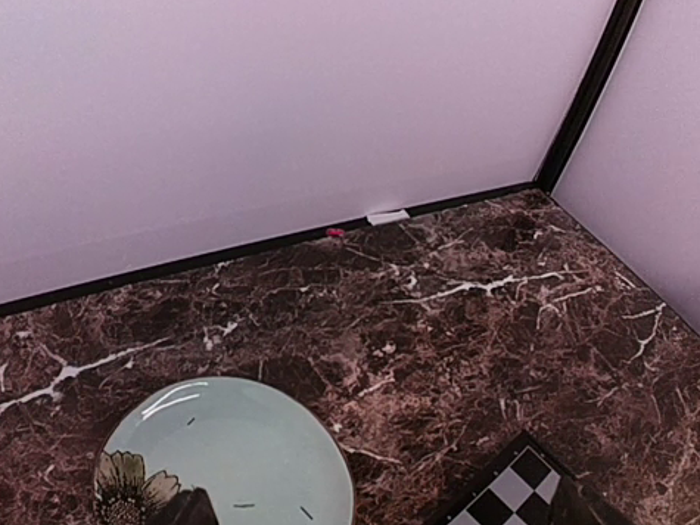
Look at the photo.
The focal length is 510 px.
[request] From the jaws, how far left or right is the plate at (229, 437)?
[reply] left 4.7in
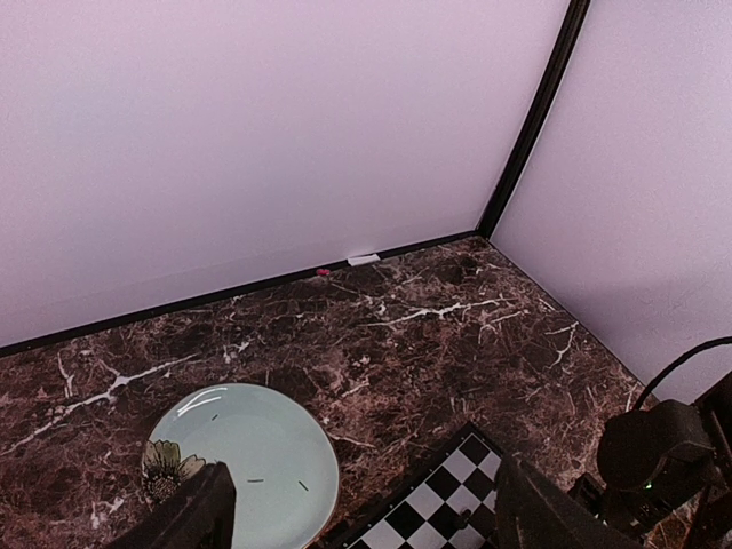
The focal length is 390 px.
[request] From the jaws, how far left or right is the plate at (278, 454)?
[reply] left 3.3in
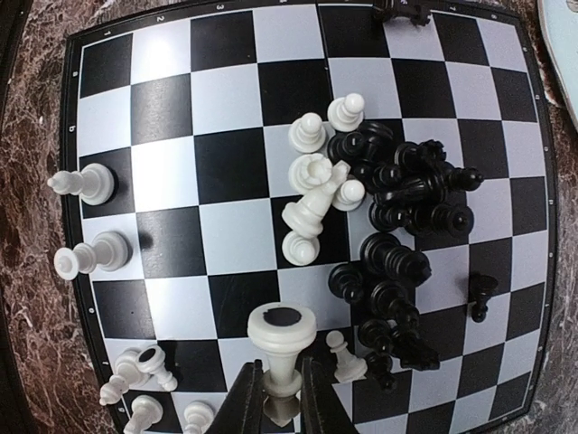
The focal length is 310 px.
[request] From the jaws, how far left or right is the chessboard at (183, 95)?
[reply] left 1.8in
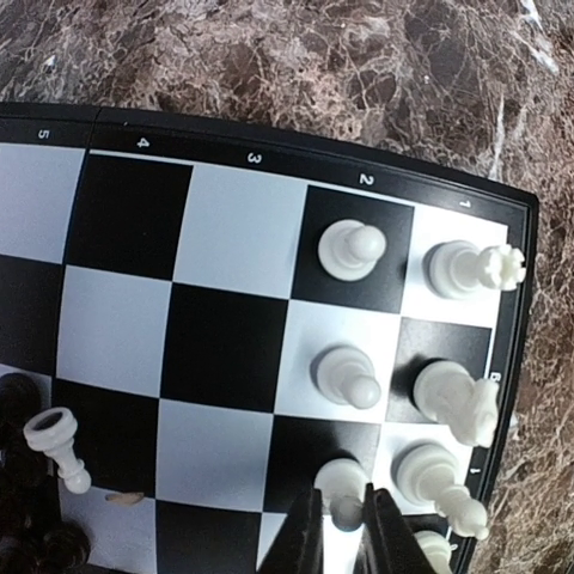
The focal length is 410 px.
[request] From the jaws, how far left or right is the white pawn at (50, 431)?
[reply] left 2.9in
